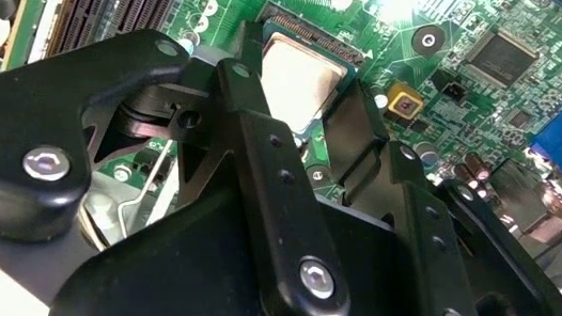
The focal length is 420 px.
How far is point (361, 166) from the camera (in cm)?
12.9
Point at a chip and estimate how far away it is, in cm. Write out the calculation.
Pixel: (499, 59)
Endpoints: (487, 80), (514, 39)
Apparent span = √((514 − 487)² + (80 − 39)²) = 49 px
Actual span ≈ 1.8 cm
Depth = focal length × actual span / apparent span = 420 × 1.8 / 49 = 15.4 cm
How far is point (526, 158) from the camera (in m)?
0.180
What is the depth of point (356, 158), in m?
0.130
